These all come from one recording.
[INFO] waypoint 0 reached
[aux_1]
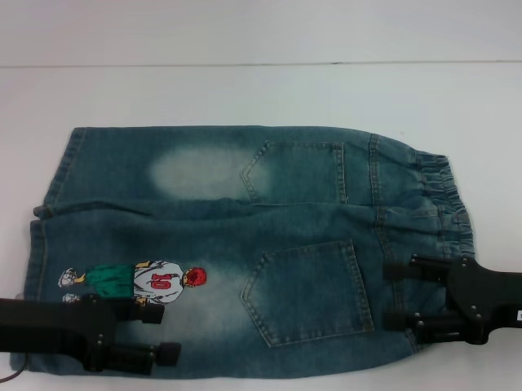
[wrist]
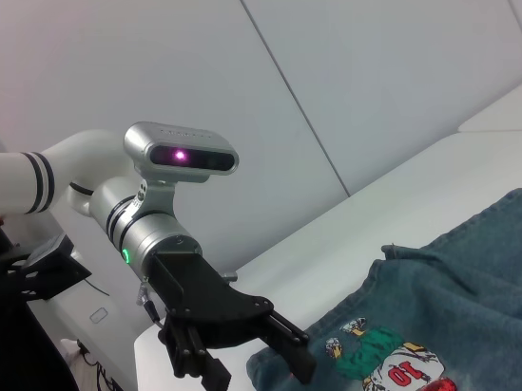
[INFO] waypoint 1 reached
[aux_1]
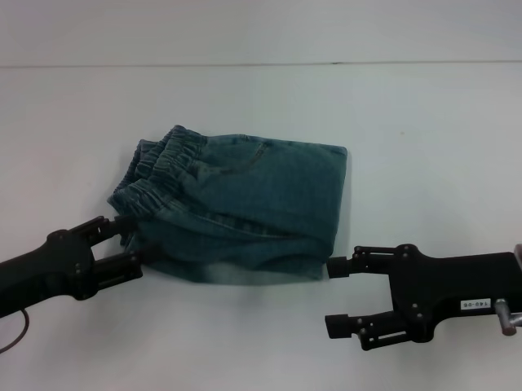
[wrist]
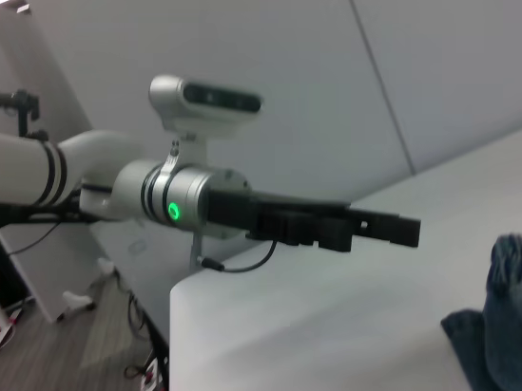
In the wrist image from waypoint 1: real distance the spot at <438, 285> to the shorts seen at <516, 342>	0.141m
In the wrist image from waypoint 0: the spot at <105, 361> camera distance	1.648m
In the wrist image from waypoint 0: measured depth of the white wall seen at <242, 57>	0.835m
